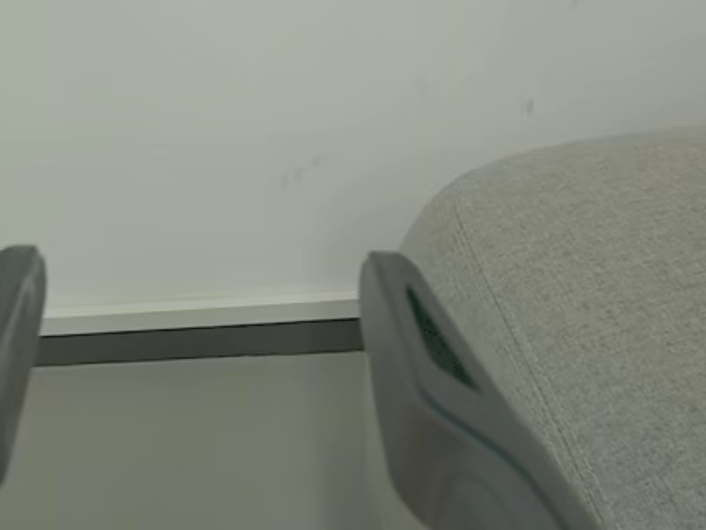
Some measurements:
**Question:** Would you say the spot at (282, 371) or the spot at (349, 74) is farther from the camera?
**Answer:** The spot at (282, 371)

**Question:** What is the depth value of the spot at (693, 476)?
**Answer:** Approx. 0.28m

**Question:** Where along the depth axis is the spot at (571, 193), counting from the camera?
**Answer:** Approx. 0.42m

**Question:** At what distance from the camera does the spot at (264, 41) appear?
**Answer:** Approx. 0.65m

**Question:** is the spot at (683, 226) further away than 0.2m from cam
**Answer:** Yes

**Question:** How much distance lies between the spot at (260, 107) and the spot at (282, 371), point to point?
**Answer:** Approx. 0.27m

